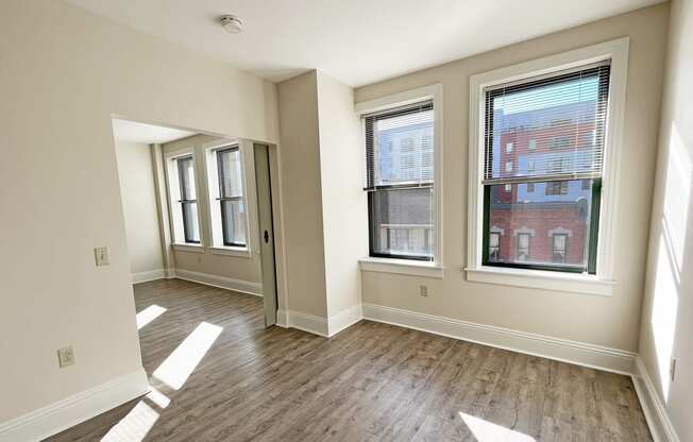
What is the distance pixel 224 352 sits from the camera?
2.93m

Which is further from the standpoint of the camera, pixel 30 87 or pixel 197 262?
pixel 197 262

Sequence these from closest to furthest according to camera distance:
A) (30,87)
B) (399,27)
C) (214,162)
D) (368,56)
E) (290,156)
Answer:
(30,87) → (399,27) → (368,56) → (290,156) → (214,162)

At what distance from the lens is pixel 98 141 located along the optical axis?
205 centimetres

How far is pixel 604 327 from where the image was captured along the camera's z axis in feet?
7.78

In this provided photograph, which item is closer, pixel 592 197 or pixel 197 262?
pixel 592 197

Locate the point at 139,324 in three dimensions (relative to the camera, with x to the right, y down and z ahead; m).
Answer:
(-2.55, 1.28, 3.70)

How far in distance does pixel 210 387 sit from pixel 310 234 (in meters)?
1.60

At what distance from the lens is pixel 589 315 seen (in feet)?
7.91

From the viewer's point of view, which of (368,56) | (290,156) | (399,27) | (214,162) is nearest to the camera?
(399,27)

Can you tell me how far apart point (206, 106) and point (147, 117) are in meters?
0.52

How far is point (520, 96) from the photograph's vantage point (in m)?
2.66

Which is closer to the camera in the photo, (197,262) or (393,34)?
(393,34)

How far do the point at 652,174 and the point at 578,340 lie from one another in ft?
4.52

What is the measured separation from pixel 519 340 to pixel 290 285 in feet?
7.69

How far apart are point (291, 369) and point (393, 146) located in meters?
2.51

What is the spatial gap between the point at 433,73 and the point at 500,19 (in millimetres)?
825

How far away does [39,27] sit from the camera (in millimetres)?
1812

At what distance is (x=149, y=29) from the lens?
7.26 feet

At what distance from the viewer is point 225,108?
281 centimetres

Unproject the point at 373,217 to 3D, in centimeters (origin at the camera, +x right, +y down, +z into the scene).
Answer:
(33, -5, 369)

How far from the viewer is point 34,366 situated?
1.84 m

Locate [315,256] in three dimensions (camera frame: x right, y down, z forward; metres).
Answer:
(-0.34, 0.38, 3.21)
